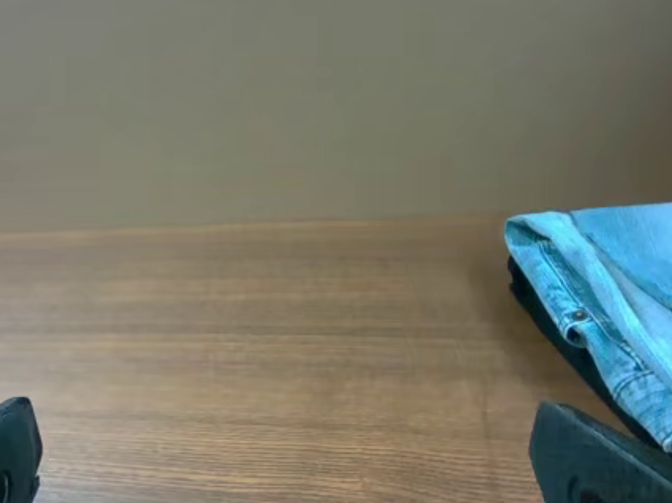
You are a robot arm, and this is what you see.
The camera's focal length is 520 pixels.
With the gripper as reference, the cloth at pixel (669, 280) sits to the right.
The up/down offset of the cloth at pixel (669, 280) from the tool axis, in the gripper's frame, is 9.3 centimetres down.
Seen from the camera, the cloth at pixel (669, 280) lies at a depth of 33.3 centimetres.
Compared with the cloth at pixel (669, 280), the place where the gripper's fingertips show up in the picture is lower.
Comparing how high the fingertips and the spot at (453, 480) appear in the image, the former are higher.
